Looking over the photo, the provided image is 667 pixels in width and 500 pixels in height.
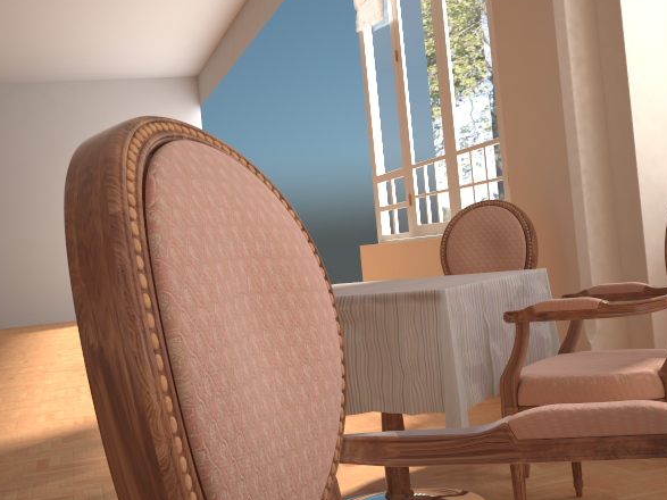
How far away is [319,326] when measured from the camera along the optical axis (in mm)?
947

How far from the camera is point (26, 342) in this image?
1271 centimetres

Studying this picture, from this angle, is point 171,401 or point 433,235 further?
point 433,235

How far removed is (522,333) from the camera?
253 cm

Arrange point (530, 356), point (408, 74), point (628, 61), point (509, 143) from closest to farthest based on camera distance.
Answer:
point (530, 356)
point (628, 61)
point (509, 143)
point (408, 74)

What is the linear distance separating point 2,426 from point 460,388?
392 cm

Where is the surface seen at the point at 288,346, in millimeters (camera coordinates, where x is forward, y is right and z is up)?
(891, -39, -84)

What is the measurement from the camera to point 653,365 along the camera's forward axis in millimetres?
2508

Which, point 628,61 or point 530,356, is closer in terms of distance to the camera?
point 530,356

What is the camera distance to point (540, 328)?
3.02 metres

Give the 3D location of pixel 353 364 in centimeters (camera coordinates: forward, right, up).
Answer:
(260, 5, -29)

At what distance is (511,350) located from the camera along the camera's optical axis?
2.81 meters

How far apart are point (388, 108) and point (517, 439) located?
250 inches

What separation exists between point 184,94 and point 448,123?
12143 mm

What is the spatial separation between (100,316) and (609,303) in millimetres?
1908

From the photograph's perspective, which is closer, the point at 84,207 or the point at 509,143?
the point at 84,207

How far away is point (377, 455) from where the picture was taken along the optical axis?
3.37 feet

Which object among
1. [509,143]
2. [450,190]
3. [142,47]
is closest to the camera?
[509,143]

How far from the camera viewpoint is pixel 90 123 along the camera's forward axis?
56.6ft

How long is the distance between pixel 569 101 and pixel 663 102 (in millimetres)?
330

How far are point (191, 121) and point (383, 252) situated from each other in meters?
11.1

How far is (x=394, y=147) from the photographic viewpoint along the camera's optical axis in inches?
282

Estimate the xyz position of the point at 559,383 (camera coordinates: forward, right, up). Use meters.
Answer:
(2.49, 0.56, -0.33)
